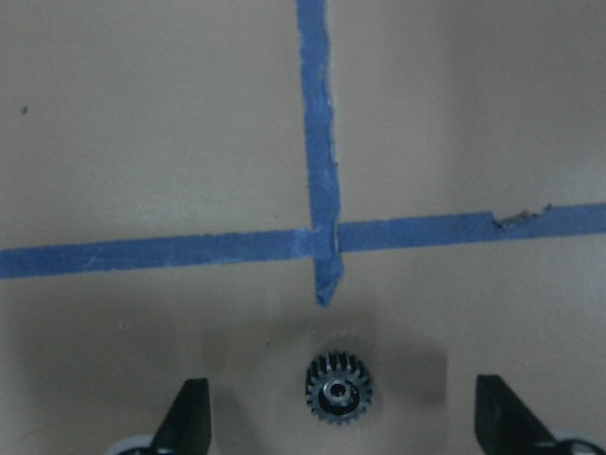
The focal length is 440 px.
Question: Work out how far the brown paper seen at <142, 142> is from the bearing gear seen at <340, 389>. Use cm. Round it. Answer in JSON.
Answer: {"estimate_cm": 10}

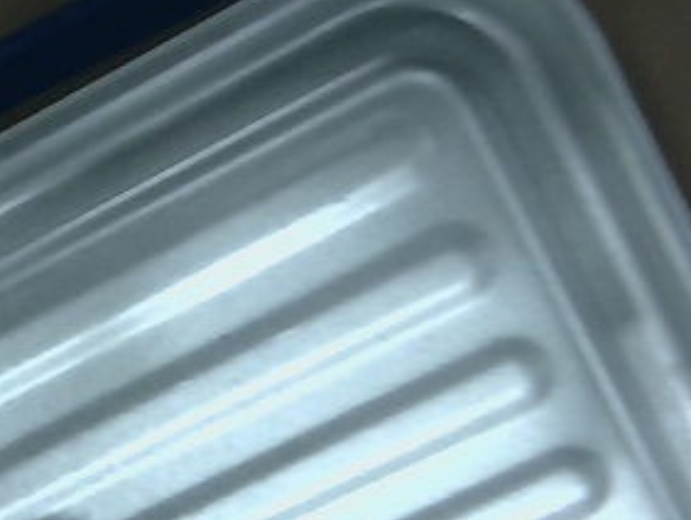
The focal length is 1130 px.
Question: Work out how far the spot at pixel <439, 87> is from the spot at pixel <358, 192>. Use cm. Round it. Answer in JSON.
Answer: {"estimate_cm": 2}

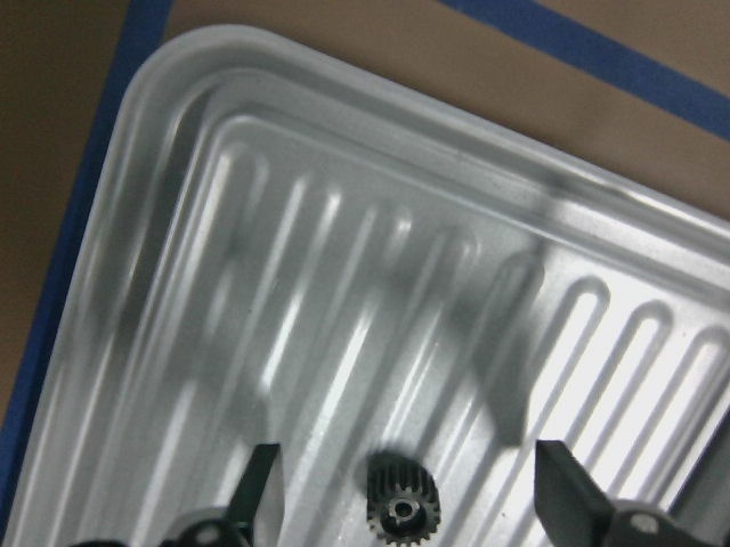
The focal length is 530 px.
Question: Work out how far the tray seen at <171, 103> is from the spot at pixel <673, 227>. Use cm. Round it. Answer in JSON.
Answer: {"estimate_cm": 13}

